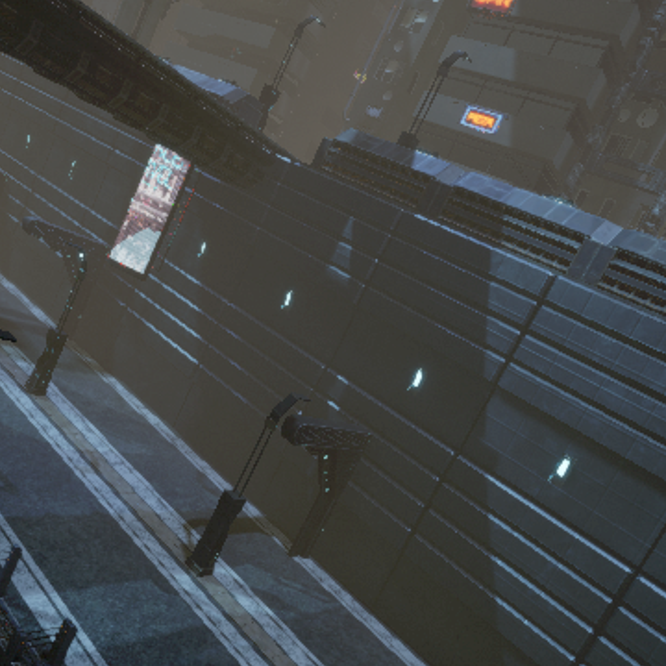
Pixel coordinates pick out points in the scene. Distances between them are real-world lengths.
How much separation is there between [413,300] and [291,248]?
604 centimetres

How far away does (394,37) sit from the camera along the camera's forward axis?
125 ft

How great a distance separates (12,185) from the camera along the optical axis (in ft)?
125

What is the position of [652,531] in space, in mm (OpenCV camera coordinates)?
(8149, 5058, 13633)

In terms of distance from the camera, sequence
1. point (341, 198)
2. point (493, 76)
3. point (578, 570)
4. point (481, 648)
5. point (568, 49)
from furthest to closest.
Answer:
point (493, 76)
point (568, 49)
point (341, 198)
point (481, 648)
point (578, 570)

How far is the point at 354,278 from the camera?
2134cm

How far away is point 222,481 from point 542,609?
42.3 ft

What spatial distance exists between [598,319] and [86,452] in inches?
655

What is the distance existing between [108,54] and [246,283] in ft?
28.0

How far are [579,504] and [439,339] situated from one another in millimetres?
6600

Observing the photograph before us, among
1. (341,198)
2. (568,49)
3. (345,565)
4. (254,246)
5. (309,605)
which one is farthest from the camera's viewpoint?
(568,49)

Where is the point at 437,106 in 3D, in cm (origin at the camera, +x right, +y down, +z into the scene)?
(576, -1172, 3297)

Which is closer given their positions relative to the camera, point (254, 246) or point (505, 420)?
point (505, 420)

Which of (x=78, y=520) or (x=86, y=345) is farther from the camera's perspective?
(x=86, y=345)

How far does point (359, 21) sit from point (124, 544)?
4567cm

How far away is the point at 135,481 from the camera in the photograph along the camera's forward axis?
19.9m

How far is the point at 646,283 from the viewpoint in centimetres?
1549

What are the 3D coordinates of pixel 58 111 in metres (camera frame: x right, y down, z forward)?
(-14.46, -11.49, 36.46)

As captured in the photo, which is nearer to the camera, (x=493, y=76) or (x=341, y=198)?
(x=341, y=198)

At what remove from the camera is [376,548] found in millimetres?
18424

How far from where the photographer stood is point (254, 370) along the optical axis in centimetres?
2324

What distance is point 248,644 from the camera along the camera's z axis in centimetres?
1416

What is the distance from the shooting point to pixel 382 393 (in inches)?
775
